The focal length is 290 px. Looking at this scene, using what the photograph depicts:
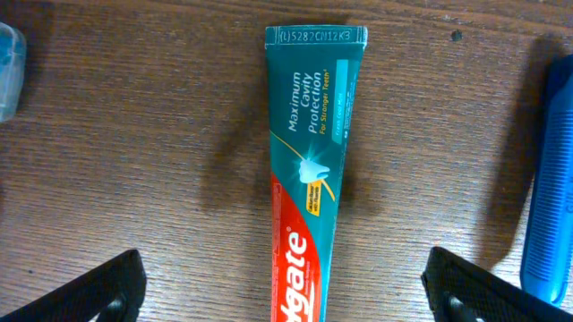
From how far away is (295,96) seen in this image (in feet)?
0.321

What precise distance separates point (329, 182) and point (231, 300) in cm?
7.2

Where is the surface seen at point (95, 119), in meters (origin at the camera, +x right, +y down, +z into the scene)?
(-0.077, -0.017, 0.115)

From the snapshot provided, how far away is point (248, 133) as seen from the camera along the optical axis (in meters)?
0.114

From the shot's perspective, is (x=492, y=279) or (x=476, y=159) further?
(x=476, y=159)

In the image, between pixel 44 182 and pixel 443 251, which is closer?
pixel 443 251

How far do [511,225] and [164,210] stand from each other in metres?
0.142

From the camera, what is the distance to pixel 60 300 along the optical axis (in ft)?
0.206

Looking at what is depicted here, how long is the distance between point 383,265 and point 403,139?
0.053m

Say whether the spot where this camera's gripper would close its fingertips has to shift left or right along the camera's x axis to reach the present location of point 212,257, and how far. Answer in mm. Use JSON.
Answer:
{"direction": "left", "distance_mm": 30}

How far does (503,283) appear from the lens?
0.069 metres

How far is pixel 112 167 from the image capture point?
4.66 inches

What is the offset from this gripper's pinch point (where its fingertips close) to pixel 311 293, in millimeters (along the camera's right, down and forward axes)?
(9, 12, 4)

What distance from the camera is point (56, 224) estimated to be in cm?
12.3

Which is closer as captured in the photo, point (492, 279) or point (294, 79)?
point (492, 279)

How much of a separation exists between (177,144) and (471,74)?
11.5cm

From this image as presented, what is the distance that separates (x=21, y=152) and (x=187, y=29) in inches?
3.39

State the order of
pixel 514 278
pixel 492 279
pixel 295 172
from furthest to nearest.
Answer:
1. pixel 514 278
2. pixel 295 172
3. pixel 492 279

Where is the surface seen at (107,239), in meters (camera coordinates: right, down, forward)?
(-0.077, 0.033, 0.124)

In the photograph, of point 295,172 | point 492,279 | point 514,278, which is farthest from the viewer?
point 514,278

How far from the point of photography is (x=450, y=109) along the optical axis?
10.9 cm

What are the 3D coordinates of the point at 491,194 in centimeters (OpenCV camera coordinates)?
(8.1, 1.3, 11.4)

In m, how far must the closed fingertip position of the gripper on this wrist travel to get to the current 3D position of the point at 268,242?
0.026

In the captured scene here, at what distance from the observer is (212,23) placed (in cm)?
10.7

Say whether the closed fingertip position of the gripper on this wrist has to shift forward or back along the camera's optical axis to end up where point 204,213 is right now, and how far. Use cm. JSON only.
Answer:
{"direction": "forward", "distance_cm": 2.5}

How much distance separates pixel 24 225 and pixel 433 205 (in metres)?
0.172

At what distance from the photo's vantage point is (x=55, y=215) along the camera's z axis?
12.3cm
